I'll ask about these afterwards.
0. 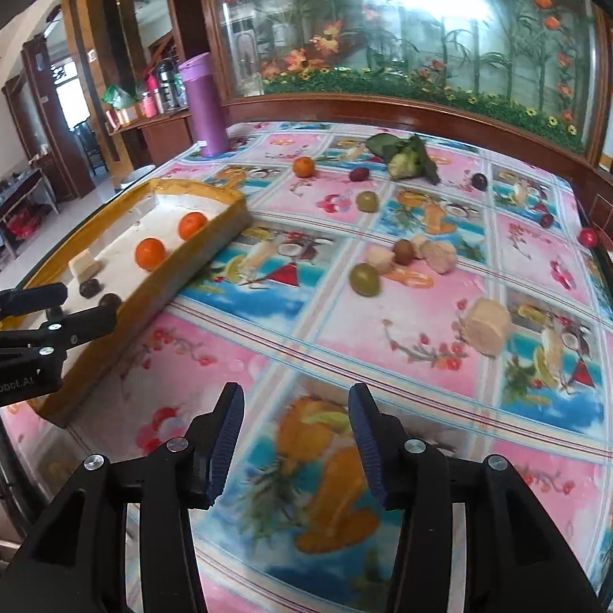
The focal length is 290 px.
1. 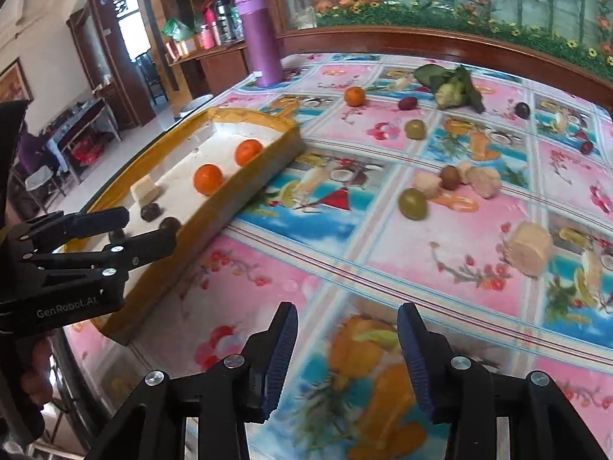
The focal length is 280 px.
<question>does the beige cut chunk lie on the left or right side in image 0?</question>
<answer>Right</answer>
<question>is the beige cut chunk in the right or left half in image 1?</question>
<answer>Right</answer>
